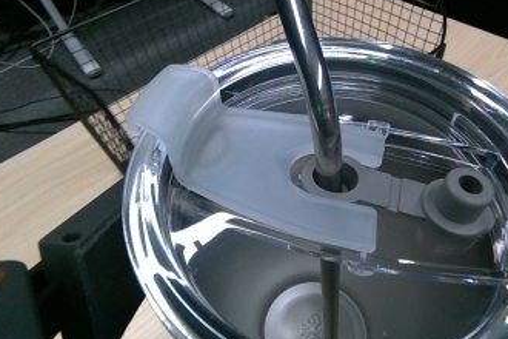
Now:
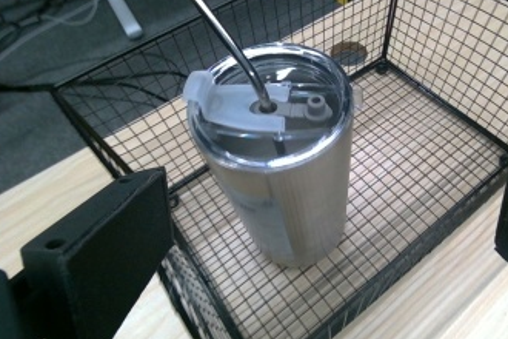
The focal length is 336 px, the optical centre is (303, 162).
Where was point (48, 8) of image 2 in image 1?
[2, 55]
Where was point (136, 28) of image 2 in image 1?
[94, 67]
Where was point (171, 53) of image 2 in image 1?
[131, 87]
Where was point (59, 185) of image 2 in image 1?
[26, 168]
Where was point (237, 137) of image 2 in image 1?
moved
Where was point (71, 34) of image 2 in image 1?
[27, 77]
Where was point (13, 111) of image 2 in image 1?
out of view
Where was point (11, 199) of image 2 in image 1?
out of view
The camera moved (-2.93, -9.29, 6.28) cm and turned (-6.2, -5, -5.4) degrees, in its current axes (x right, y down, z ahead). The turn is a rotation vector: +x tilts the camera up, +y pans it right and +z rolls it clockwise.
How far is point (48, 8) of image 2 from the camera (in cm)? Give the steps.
Match in image 1: (2, 55)
Lens distortion: small
Without the rotation = (2, 55) rotated by (6.2, 5, 5.4) degrees = (52, -4)
Disparity in y = -4 − 8 = -12 px
Pixels from centre = -4 − 162 = -166 px
Depth = (focal length × move down − pixels from centre × move ahead) / disparity = (336 × (-9.29) − (-166) × 6.28) / (-12) = (-3121.44 − (-1042.48)) / (-12) = -2078.96 / (-12) = 173.2 cm
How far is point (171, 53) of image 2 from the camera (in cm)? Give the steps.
Match in image 1: (131, 87)
Lens distortion: small
Without the rotation = (131, 87) rotated by (6.2, 5, 5.4) degrees = (171, 37)
Disparity in y = 37 − 53 = -16 px
Pixels from centre = 37 − 162 = -125 px
Depth = (focal length × move down − pixels from centre × move ahead) / disparity = (336 × (-9.29) − (-125) × 6.28) / (-16) = (-3121.44 − (-785)) / (-16) = -2336.44 / (-16) = 146.0 cm
